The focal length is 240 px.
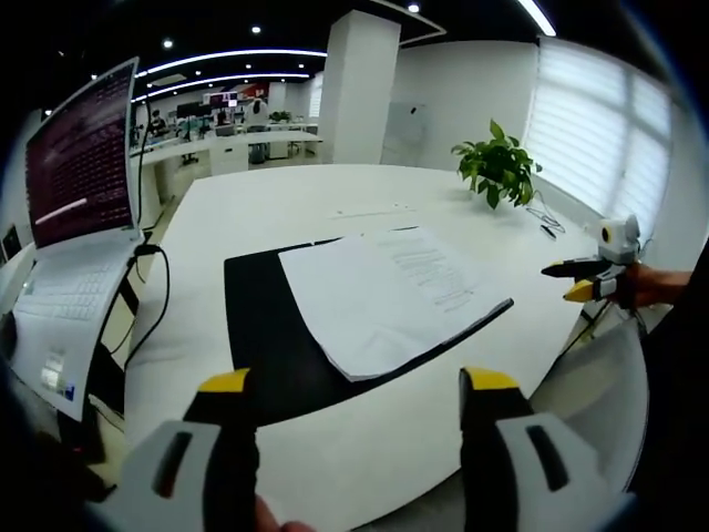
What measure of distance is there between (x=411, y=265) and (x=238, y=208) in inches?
19.62

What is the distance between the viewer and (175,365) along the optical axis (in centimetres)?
21.9

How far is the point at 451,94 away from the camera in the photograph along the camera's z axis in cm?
229.9

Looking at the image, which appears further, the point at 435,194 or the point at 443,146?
the point at 443,146

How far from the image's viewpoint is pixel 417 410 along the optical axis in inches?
8.96

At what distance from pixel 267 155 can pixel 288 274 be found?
4.894 metres

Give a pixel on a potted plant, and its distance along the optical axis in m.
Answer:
[499,166], 0.766 m

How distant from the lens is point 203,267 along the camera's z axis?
1.246ft

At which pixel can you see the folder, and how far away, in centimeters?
[259,320], 30.7 centimeters

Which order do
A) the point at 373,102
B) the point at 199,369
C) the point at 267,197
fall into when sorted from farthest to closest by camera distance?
the point at 373,102 > the point at 267,197 > the point at 199,369

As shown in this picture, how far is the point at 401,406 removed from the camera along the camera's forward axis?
0.761ft

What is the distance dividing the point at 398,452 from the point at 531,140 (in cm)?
282.3

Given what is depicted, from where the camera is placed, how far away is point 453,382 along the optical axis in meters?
0.259

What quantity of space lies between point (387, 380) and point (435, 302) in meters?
0.164

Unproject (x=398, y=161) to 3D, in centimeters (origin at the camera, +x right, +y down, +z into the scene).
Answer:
(66.7, -169.1, 348.0)

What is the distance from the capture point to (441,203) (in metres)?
0.824

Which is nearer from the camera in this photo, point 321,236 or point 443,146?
point 321,236

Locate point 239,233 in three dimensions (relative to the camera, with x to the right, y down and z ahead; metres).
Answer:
(-0.272, -0.076, 0.493)

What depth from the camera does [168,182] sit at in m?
2.336
